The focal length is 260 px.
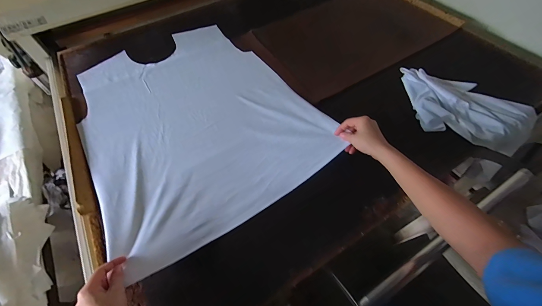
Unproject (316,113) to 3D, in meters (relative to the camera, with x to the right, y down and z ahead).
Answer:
(0.116, -0.102, 0.650)

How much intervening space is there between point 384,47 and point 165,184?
1.185m

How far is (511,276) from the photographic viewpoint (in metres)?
0.254

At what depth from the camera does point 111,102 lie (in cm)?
74.5

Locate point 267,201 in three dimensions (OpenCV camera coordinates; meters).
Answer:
(-0.007, 0.107, 0.563)

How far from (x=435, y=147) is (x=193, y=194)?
62.1 centimetres

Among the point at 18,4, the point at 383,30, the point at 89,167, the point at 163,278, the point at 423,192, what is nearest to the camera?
the point at 423,192

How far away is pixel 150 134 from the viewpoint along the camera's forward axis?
26.44 inches

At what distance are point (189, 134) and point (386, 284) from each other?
23.57 inches

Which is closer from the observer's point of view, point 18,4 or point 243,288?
point 243,288

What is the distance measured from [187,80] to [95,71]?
0.316 meters

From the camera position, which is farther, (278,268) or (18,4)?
(18,4)

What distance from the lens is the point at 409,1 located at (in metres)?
0.958

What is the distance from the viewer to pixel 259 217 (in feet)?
1.835

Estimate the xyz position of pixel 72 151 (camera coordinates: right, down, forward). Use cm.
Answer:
(-48.4, -0.3, 64.0)

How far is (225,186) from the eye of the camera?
22.59 inches

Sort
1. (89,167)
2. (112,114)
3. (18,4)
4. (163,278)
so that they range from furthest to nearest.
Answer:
(18,4)
(112,114)
(89,167)
(163,278)

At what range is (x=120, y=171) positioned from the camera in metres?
0.613

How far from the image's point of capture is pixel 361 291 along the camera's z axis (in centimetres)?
92.5

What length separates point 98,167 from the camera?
0.621 meters

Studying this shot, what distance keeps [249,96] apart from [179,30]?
0.456 meters

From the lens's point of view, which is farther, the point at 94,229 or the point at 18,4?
the point at 18,4

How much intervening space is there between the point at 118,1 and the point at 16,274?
89.9 centimetres
